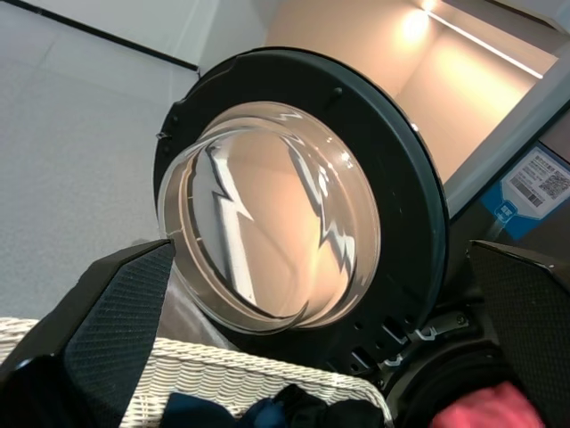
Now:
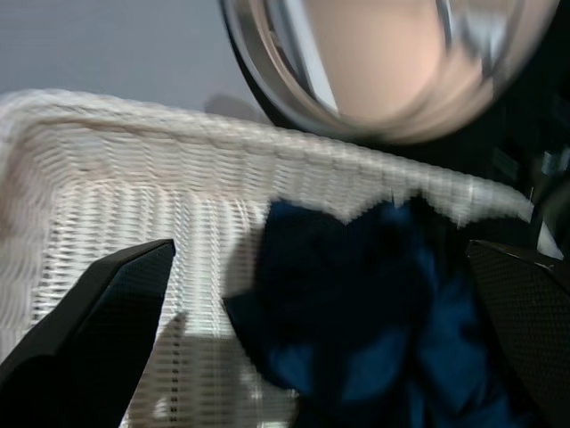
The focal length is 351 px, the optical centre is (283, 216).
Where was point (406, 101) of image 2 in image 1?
[290, 309]
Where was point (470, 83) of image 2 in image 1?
[334, 303]
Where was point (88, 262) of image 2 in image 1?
out of view
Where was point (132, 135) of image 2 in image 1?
hidden
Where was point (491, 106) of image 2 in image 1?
[349, 319]
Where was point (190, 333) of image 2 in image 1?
out of view
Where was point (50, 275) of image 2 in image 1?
out of view
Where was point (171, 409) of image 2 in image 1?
out of view
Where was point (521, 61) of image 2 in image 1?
[364, 295]
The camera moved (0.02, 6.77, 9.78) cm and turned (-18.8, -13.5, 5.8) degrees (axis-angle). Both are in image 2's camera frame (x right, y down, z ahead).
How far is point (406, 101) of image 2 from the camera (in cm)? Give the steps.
In image 1: (290, 309)
Lens distortion: small
Corrected for the turn = (290, 309) rotated by (18.8, 13.5, -5.8) degrees = (377, 187)
Shift in y = 187 - 101 = 86 px
Pixels from centre = 187 - 216 = -29 px
Depth = (focal length · move down - pixels from centre · move ahead) / shift = (351 · 6.77 - (-29) · 9.78) / 86 = (2376.27 - (-283.62)) / 86 = 2659.89 / 86 = 30.9 cm
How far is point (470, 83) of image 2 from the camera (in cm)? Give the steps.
In image 1: (334, 303)
Lens distortion: small
Corrected for the turn = (334, 303) rotated by (18.8, 13.5, -5.8) degrees = (424, 177)
Shift in y = 177 - 83 = 94 px
Pixels from centre = 177 - 216 = -39 px
Depth = (focal length · move down - pixels from centre · move ahead) / shift = (351 · 6.77 - (-39) · 9.78) / 94 = (2376.27 - (-381.42)) / 94 = 2757.69 / 94 = 29.3 cm
